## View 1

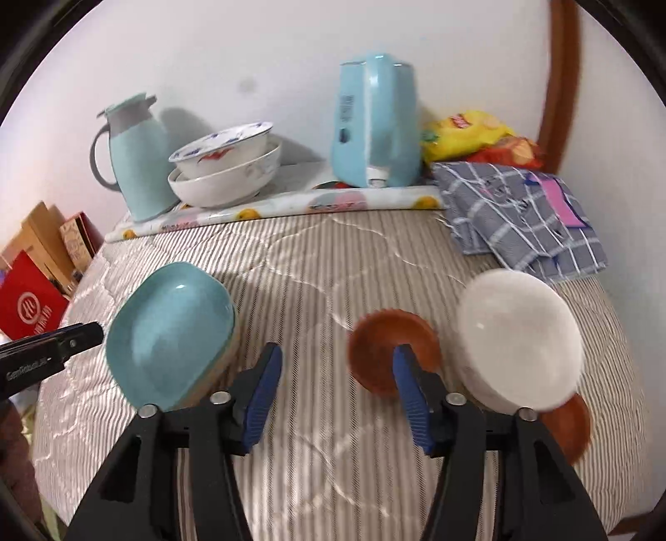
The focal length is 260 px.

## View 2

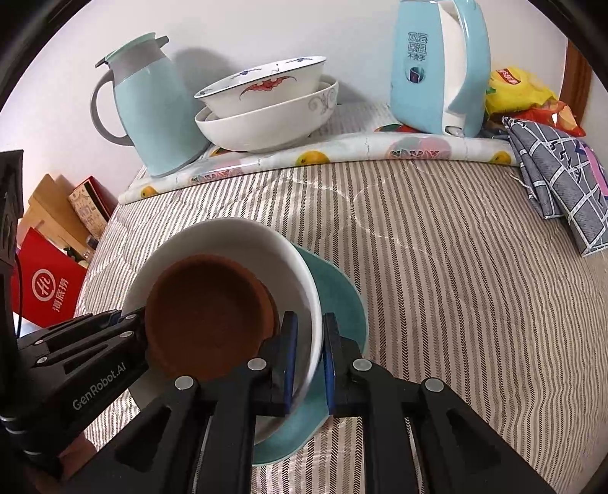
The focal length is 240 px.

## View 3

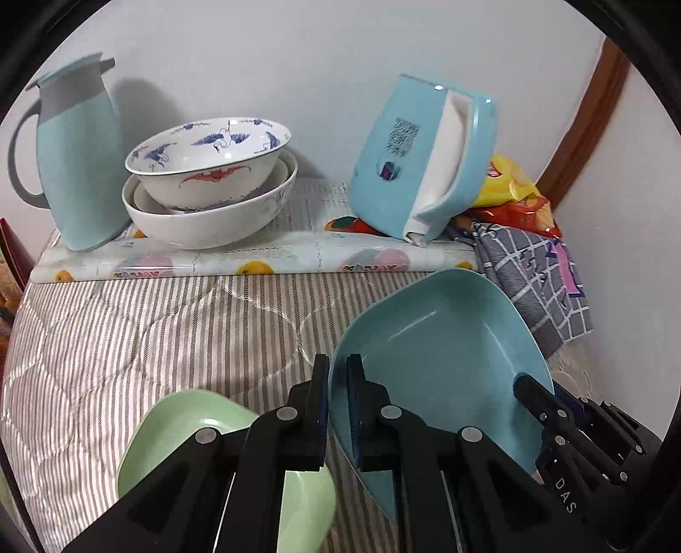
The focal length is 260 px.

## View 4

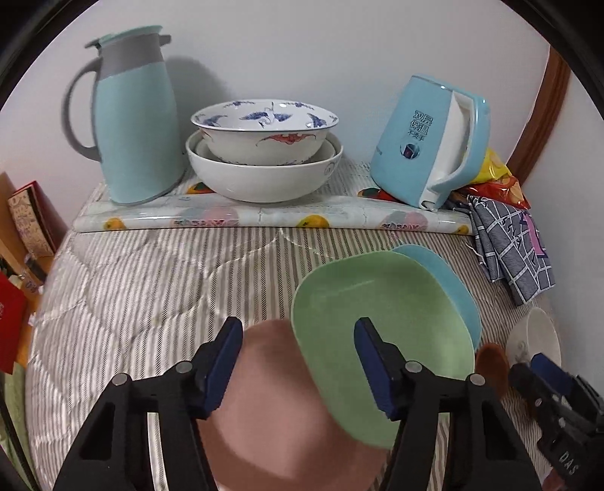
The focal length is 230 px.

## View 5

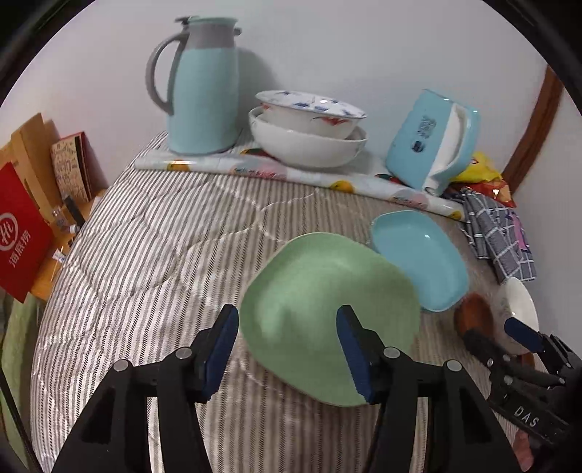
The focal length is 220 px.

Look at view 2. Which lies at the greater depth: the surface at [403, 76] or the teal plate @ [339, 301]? The surface at [403, 76]
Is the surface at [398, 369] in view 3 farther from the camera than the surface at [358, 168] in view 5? Nope
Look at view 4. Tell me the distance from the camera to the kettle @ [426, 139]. About 247 mm
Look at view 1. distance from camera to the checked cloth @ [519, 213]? About 273 mm
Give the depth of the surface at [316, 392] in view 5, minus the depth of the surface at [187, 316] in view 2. 20 mm
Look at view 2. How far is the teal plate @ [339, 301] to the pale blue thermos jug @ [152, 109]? About 351 mm
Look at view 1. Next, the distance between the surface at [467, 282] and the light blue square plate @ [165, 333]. About 327 mm
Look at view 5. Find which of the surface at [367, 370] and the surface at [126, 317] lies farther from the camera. The surface at [126, 317]
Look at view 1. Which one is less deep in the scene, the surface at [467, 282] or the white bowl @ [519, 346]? The white bowl @ [519, 346]
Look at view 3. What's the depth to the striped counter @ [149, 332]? About 195 mm
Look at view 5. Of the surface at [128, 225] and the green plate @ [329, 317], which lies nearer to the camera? The green plate @ [329, 317]
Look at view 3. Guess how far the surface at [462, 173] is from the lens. About 191 mm
